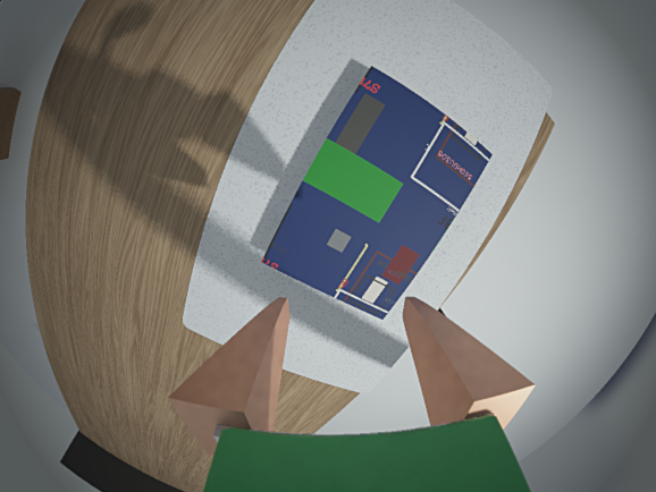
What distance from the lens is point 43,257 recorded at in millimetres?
281

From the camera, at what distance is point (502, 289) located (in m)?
1.13

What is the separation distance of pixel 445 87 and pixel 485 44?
0.291 feet

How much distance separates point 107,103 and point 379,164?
0.35 m

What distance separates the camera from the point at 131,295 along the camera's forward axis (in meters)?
0.30

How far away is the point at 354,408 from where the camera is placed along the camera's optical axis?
1407 millimetres

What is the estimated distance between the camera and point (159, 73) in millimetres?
207

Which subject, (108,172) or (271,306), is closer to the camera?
(271,306)

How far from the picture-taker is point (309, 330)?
1.032ft

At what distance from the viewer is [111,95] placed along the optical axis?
0.685 feet

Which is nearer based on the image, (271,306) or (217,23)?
(271,306)

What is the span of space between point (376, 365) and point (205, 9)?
506mm

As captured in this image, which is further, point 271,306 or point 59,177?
point 59,177

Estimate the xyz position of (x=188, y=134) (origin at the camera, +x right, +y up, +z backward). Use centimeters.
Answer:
(-14.9, 12.1, -23.5)

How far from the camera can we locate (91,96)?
20.4 cm

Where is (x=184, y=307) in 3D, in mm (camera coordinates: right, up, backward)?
(-193, -81, -306)

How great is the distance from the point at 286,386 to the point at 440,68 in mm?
461

